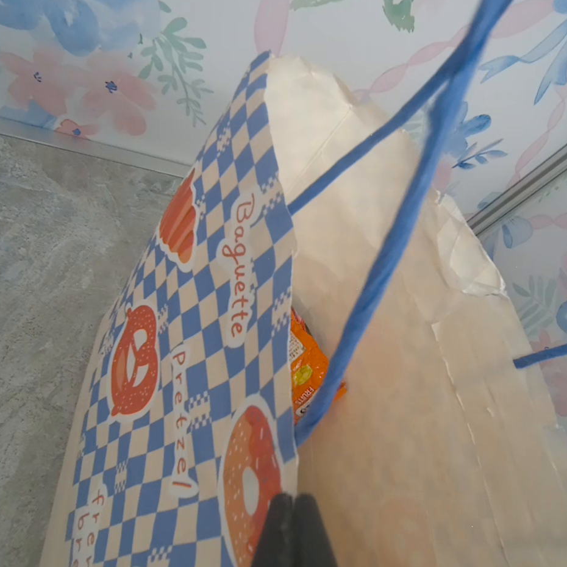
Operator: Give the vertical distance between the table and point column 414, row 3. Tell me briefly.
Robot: It's 26.9 centimetres up.
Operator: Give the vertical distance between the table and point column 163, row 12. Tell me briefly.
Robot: Its height is 14.7 centimetres.
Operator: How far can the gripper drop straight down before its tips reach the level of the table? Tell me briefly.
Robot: The tips are 27.5 centimetres up.
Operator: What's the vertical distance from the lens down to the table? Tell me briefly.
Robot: It's 36.4 centimetres up.
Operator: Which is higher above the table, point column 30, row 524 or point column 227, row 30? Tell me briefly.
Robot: It's point column 227, row 30.
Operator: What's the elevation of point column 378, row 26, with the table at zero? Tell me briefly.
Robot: It's 23.2 centimetres up.
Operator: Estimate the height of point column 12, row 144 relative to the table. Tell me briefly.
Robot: It's 0.0 centimetres up.
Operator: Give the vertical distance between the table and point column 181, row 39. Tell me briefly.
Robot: It's 12.9 centimetres up.
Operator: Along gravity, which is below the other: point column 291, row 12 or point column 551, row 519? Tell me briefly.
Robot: It's point column 291, row 12.
